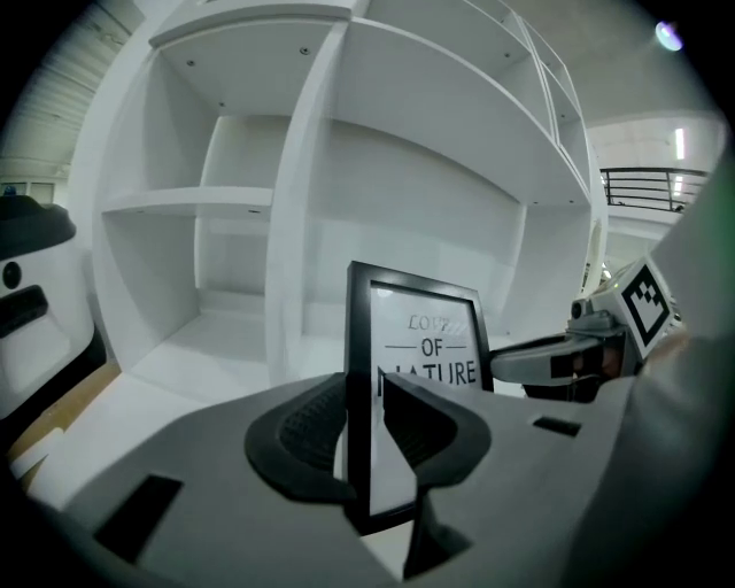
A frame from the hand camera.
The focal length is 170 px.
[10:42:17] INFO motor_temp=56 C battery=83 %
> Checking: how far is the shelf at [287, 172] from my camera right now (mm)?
117 millimetres
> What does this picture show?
A wrist camera view shows a gripper holding a black picture frame with printed words in front of a mostly empty white shelving unit.
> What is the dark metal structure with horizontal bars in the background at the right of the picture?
It is a railing.
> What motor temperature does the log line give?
The motor temperature is 56 C.
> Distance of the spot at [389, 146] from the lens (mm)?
348 millimetres
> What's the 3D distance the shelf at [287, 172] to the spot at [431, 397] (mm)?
179 millimetres
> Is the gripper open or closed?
The gripper is closed on an object.
